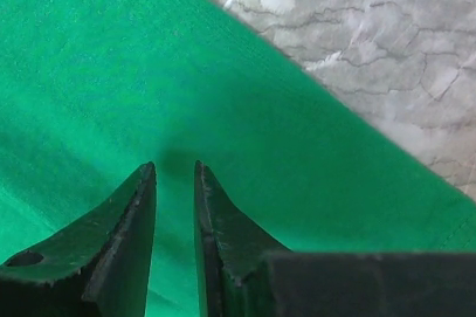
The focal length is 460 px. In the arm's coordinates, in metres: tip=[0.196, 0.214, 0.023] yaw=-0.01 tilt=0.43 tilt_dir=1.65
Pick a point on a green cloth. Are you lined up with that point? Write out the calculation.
Green cloth: pixel (5, 57)
Spot straight below the gripper: (176, 157)
Offset right in the image: about -0.053 m
Offset up in the image: about 0.035 m
Image right, in the arm's axes = (cos(yaw), sin(yaw)) = (cos(-0.01), sin(-0.01)) = (1.000, -0.010)
Image up, in the arm's axes = (-sin(yaw), cos(yaw)) = (0.010, 1.000)
Move = offset right * image right + offset up * image up = -0.053 * (1.000, -0.010) + 0.035 * (0.010, 1.000) = (-0.053, 0.036) m
Goal = tip + move = (0.196, 0.214) + (-0.053, 0.036) = (0.143, 0.250) m
Length of the move = sqrt((-0.053)^2 + 0.036^2) = 0.064 m
Lined up (within 0.02 m)? 0.064 >= 0.02, so no
